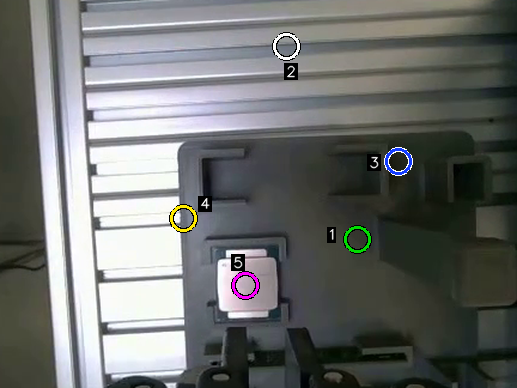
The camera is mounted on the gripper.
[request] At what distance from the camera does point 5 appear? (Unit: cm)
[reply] Approximately 32.3 centimeters.
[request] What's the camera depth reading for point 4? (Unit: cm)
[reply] Approximately 33.6 centimeters.
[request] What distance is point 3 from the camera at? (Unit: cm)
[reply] Approximately 34.3 centimeters.
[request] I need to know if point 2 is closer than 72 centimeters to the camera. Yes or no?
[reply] Yes.
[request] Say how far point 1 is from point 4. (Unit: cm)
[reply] Approximately 12.6 centimeters.
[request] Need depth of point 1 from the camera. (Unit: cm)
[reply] Approximately 34.3 centimeters.
